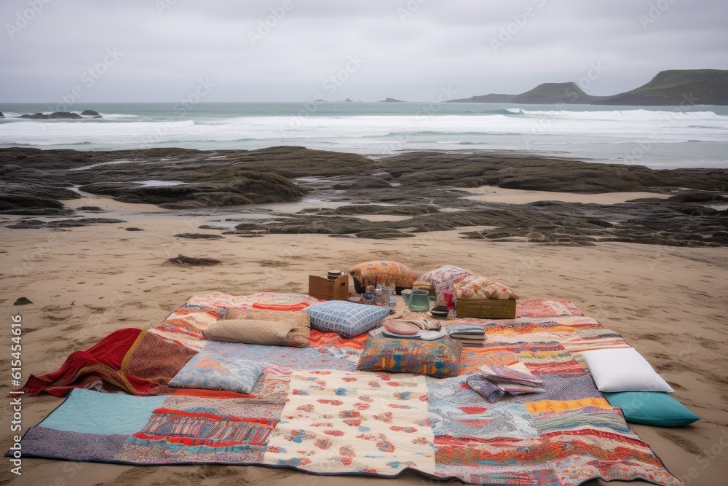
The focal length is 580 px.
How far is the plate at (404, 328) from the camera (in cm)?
487.5
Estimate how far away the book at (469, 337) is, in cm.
507.8
